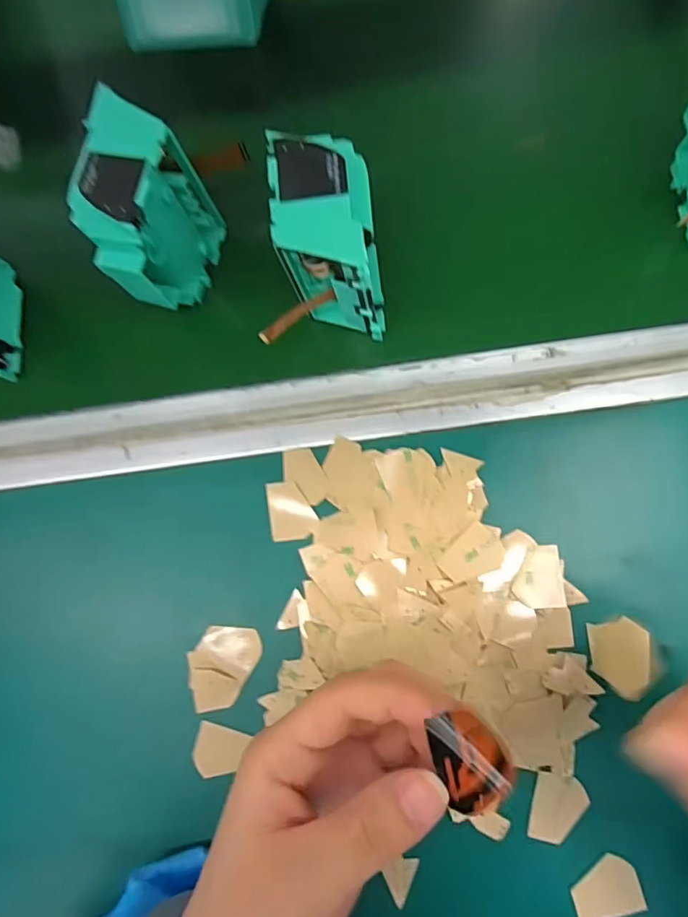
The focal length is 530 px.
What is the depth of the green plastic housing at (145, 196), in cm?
27.0
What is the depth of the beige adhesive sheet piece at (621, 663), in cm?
24.4
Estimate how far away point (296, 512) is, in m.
0.27
